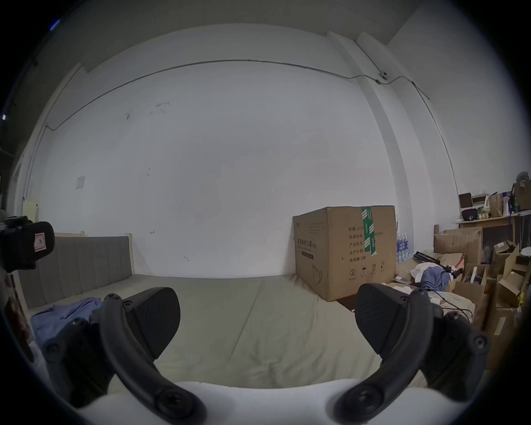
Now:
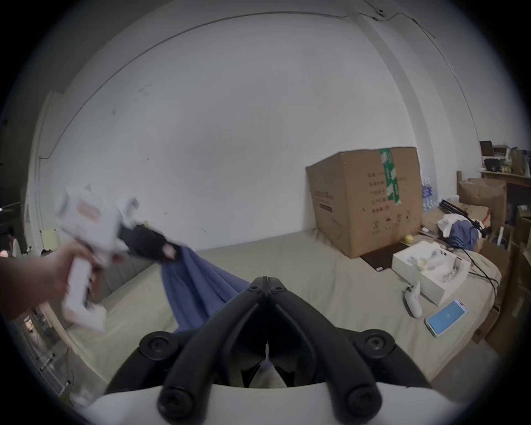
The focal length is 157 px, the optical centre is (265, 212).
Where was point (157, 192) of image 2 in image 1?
[148, 210]
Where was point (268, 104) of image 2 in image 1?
[269, 153]
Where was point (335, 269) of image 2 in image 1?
[313, 309]
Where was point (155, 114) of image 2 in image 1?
[165, 134]
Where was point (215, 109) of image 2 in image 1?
[221, 147]
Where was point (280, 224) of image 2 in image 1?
[261, 266]
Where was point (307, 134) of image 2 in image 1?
[298, 186]
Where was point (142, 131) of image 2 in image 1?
[149, 147]
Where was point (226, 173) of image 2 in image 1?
[218, 209]
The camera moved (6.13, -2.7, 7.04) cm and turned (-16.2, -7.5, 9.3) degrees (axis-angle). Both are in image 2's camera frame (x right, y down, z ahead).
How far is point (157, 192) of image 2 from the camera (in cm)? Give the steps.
In image 1: (148, 210)
Lens distortion: too large to triangulate
Estimated depth ≈ 121.2 cm
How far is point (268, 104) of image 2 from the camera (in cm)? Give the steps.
In image 1: (269, 153)
Lens distortion: too large to triangulate
Estimated depth ≈ 110.8 cm
